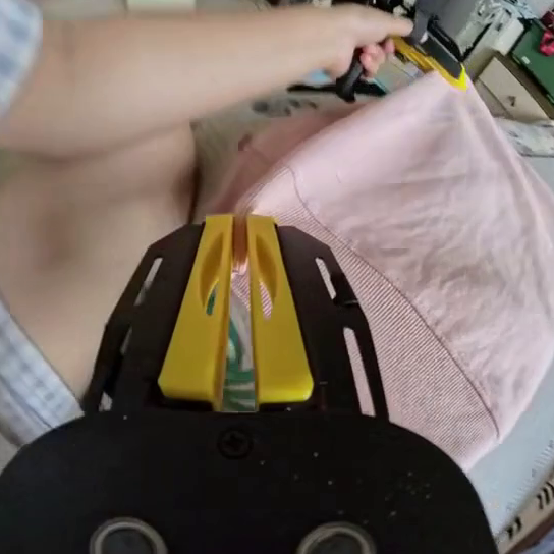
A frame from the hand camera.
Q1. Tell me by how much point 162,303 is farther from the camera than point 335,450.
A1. 2.8 cm

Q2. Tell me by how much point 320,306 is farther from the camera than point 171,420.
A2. 3.2 cm

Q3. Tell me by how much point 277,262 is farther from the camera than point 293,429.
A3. 4.2 cm

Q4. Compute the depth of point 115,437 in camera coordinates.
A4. 4.7 cm

